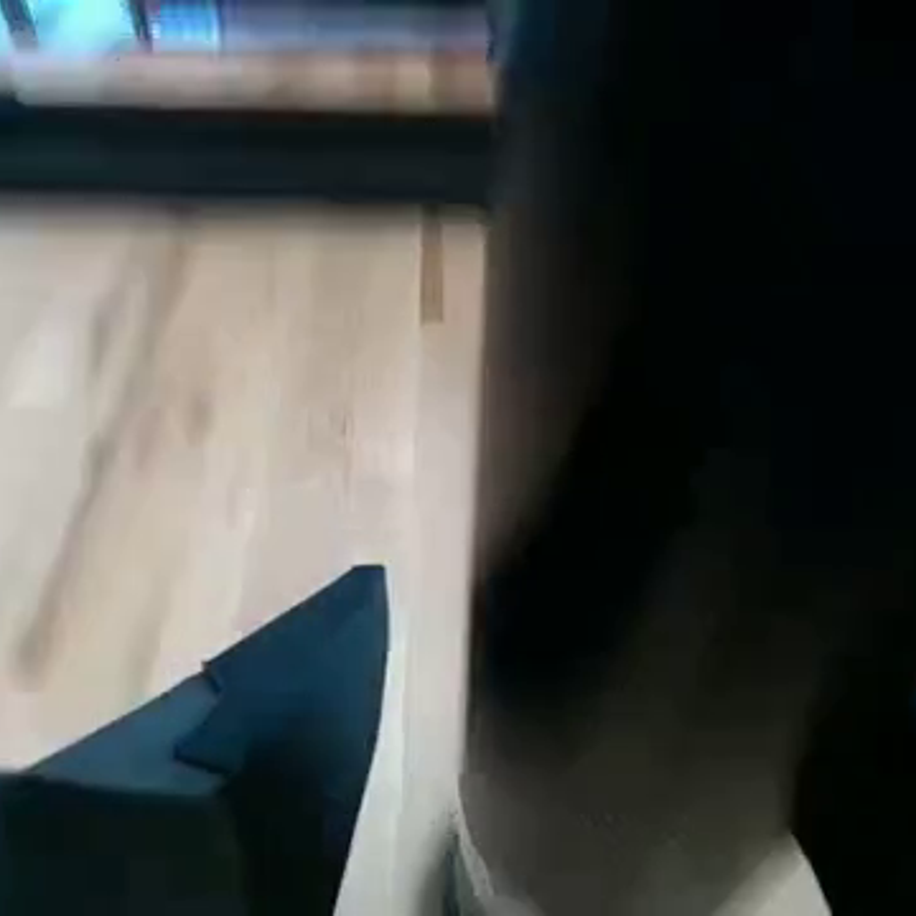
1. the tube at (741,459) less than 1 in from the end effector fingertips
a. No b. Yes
a
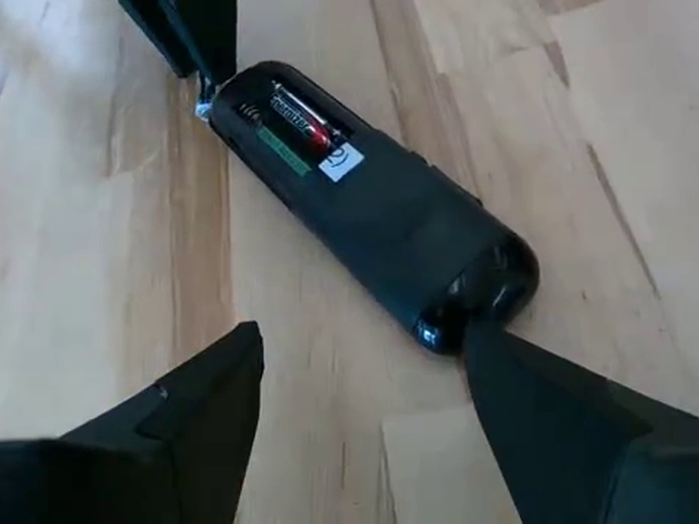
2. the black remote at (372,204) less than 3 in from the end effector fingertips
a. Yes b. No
a
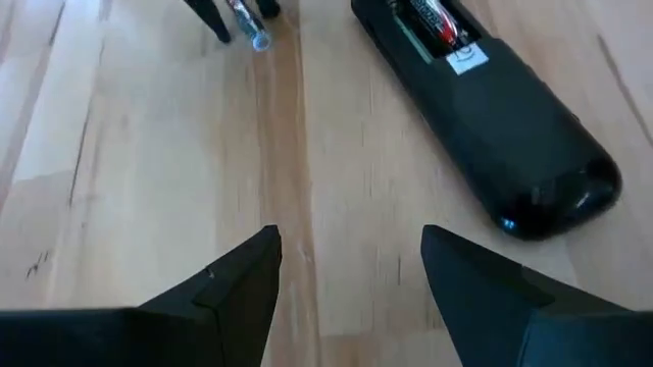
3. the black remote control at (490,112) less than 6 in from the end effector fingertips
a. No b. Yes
b
